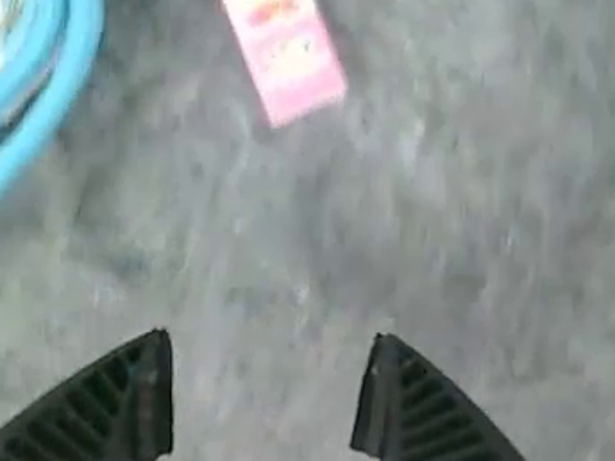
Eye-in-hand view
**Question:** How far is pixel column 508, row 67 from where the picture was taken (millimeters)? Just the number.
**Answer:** 180

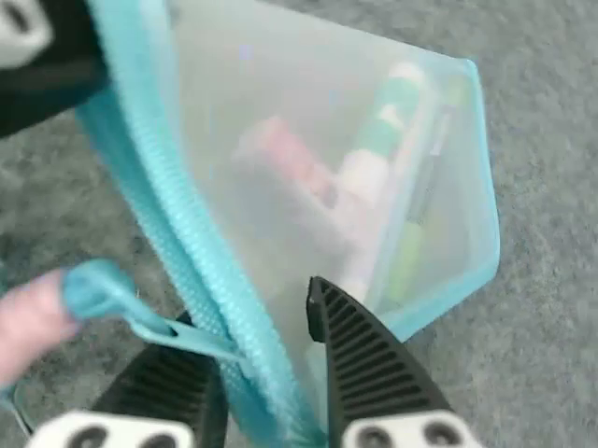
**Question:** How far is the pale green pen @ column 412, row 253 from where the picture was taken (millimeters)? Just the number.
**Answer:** 221

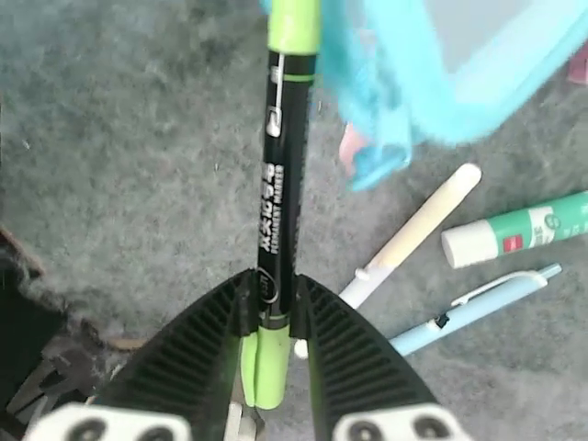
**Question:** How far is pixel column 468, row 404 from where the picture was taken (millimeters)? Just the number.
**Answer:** 269

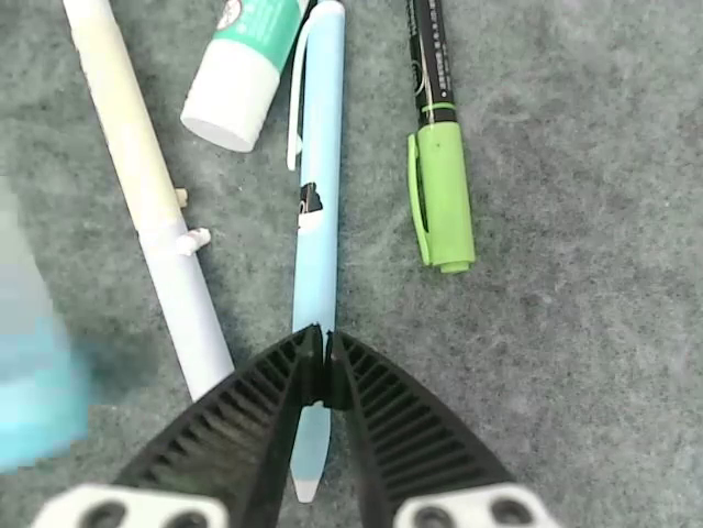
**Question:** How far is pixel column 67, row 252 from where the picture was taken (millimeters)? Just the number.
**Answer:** 133

